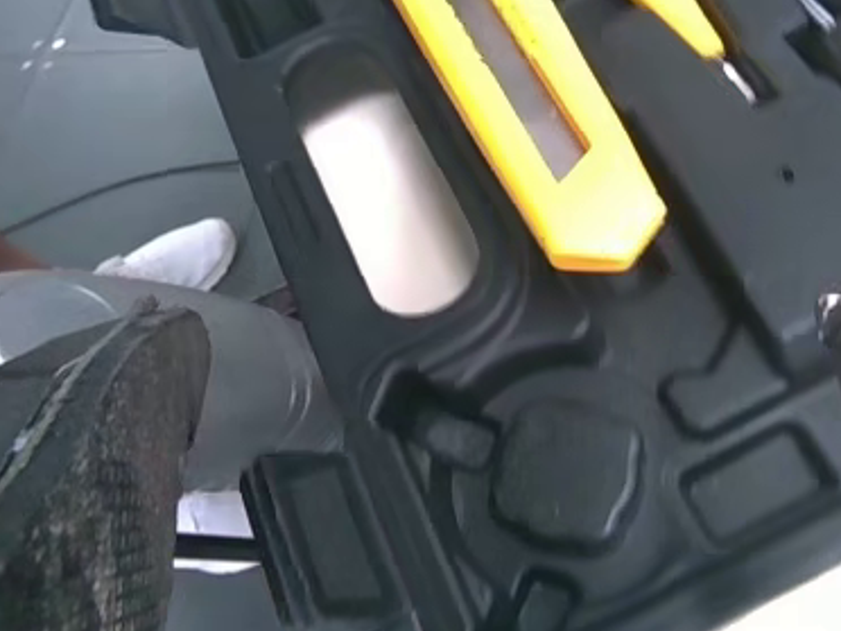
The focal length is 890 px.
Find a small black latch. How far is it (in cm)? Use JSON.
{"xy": [324, 550], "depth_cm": 14.6}
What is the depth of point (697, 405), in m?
0.17
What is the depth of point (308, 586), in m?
0.14
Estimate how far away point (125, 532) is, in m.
0.07
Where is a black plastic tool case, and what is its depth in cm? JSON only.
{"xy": [588, 467], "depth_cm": 16.3}
